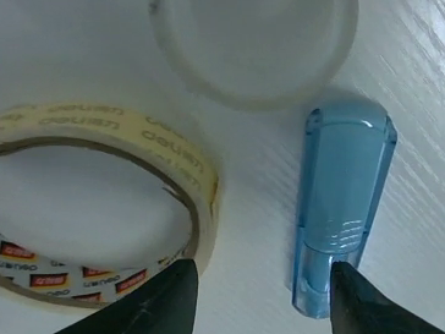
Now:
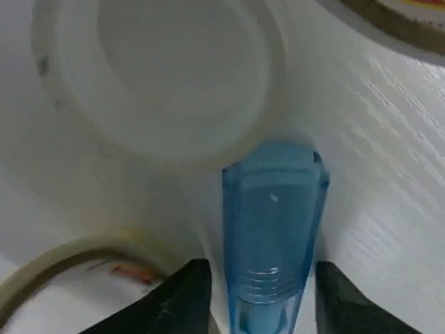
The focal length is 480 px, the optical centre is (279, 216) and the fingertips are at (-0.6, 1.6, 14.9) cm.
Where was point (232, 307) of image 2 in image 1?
[298, 253]
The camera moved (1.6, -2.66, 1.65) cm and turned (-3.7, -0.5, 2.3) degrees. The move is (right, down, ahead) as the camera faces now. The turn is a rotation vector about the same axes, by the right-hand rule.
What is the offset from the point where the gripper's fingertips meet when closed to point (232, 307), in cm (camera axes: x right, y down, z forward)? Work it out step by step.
In image 1: (298, 253)
Lens distortion: small
With the camera's turn undone = (298, 253) rotated by (3.7, 0.5, -2.3) degrees = (303, 221)
Disparity in y = 221 − 307 = -86 px
Pixels from centre = 221 − 216 = 5 px
Depth = (focal length × move down − pixels from centre × move ahead) / disparity = (480 × (-2.66) − 5 × 1.65) / (-86) = (-1276.8 − 8.25) / (-86) = -1285.05 / (-86) = 14.9 cm
Right of the camera = (x − centre x) × depth / focal length = (232 − 279) × 14.9 / 480 = -1.5 cm
Down from the camera = (y − centre y) × depth / focal length = (307 − 216) × 14.9 / 480 = 2.8 cm
From the fingertips = (right, down, depth) − fingertips = (-1.5, 2.8, 14.9) − (-0.6, 1.6, 14.9) = (-0.9, 1.2, 0.0) cm
Is that point where the fingertips would close? yes
